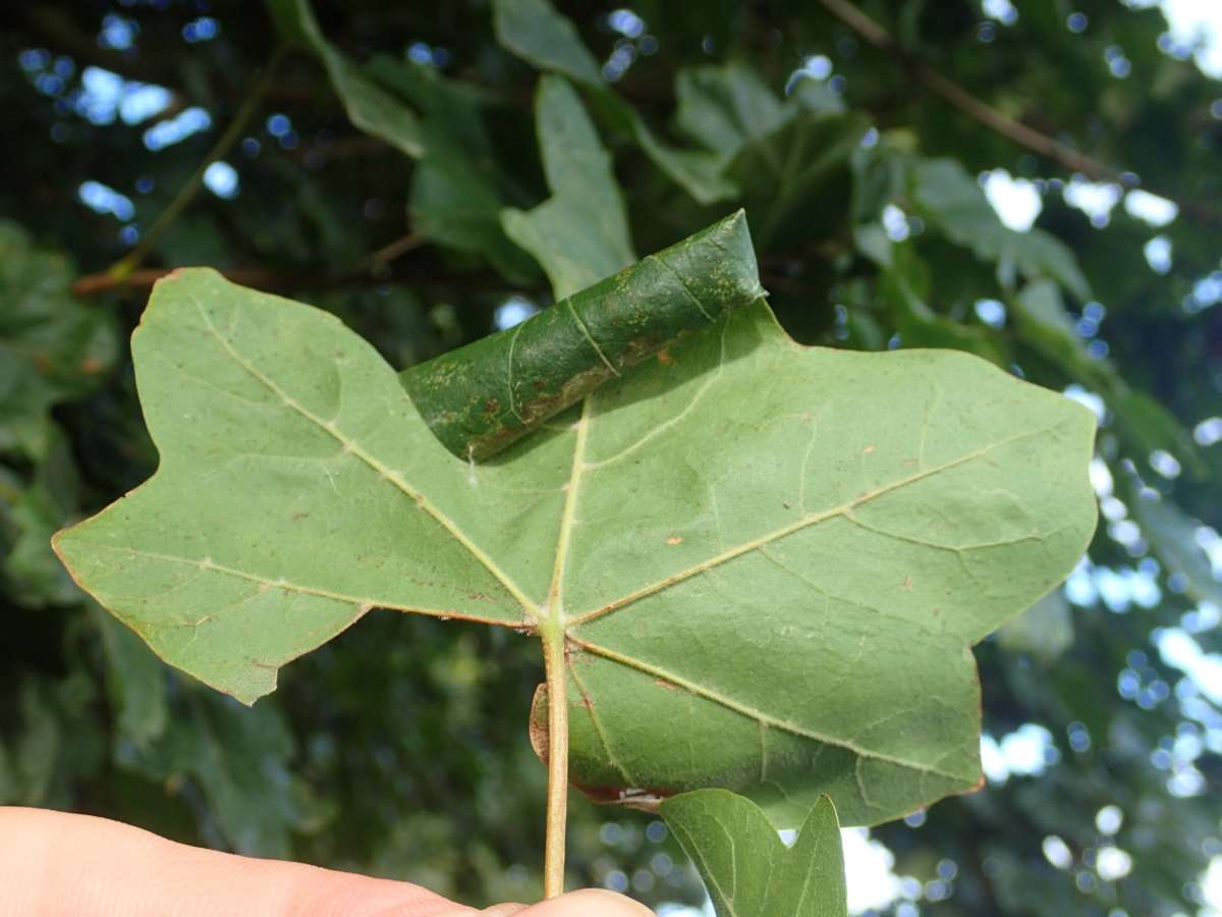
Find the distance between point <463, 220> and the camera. 18.9 centimeters.
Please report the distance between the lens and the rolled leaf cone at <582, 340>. 13.0 centimeters.
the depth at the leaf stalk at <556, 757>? 12.4 centimeters.
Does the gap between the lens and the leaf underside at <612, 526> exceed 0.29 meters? No.
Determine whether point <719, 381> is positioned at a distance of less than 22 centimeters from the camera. Yes.
